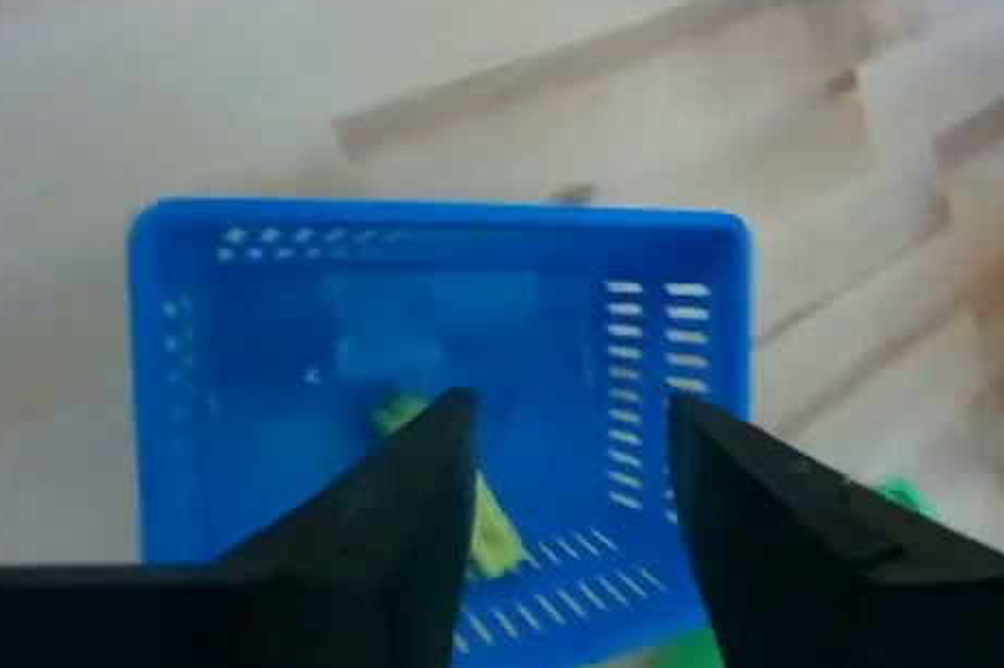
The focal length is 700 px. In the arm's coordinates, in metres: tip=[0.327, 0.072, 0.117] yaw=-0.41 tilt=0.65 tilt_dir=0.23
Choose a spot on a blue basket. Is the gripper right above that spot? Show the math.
Blue basket: at (319, 303)
Spot straight below the gripper: (347, 370)
Gap right in the image ≈ -0.010 m
Gap up in the image ≈ 0.020 m
Image right, in the arm's axes = (cos(yaw), sin(yaw)) = (cos(-0.41), sin(-0.41)) = (0.917, -0.399)
Image up, in the arm's axes = (-sin(yaw), cos(yaw)) = (0.399, 0.917)
Move = gap right × image right + gap up × image up = -0.010 × (0.917, -0.399) + 0.020 × (0.399, 0.917) = (-0.001, 0.022) m
Target = tip + move = (0.327, 0.072) + (-0.001, 0.022) = (0.326, 0.094) m
Length of the move = √((-0.001)² + 0.022²) = 0.022 m
Lined up (within 0.02 m)? 0.022 ≥ 0.02, so no
